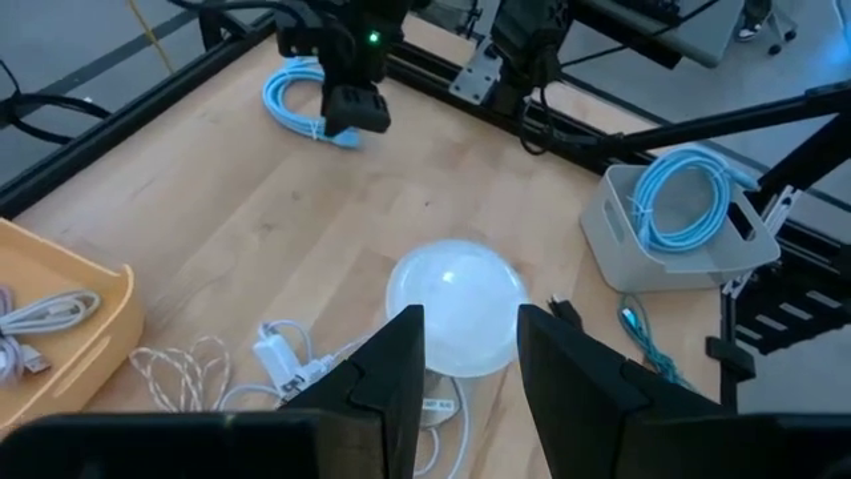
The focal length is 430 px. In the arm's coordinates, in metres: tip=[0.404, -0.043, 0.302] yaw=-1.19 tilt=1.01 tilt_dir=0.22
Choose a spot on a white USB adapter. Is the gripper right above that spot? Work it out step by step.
White USB adapter: pixel (278, 353)
Where the gripper would land: below the image
Gap right in the image ≈ -0.070 m
Gap up in the image ≈ 0.083 m
Image right, in the arm's axes = (cos(yaw), sin(yaw)) = (cos(-1.19), sin(-1.19)) = (0.372, -0.928)
Image up, in the arm's axes = (-sin(yaw), cos(yaw)) = (0.928, 0.372)
Move = gap right · image right + gap up · image up = -0.070 · (0.372, -0.928) + 0.083 · (0.928, 0.372) = (0.051, 0.096) m
Target = tip + move = (0.404, -0.043) + (0.051, 0.096) = (0.455, 0.053) m
Distance to move = √(0.051² + 0.096²) = 0.109 m
Lined up (within 0.02 m)? 0.109 ≥ 0.02, so no
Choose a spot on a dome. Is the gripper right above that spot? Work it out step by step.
Dome: pixel (454, 306)
Where the gripper would land: below the image
Gap right in the image ≈ 0.041 m
Gap up in the image ≈ 0.082 m
Image right, in the arm's axes = (cos(yaw), sin(yaw)) = (cos(-1.19), sin(-1.19)) = (0.372, -0.928)
Image up, in the arm's axes = (-sin(yaw), cos(yaw)) = (0.928, 0.372)
Move = gap right · image right + gap up · image up = 0.041 · (0.372, -0.928) + 0.082 · (0.928, 0.372) = (0.091, -0.008) m
Target = tip + move = (0.404, -0.043) + (0.091, -0.008) = (0.495, -0.051) m
Distance to move = √(0.091² + (-0.008)²) = 0.091 m
Lined up (within 0.02 m)? 0.091 ≥ 0.02, so no
